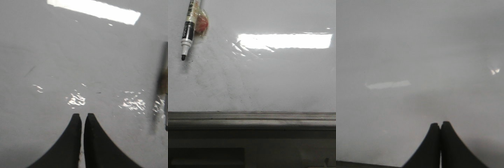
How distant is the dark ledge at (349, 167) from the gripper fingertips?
0.206m

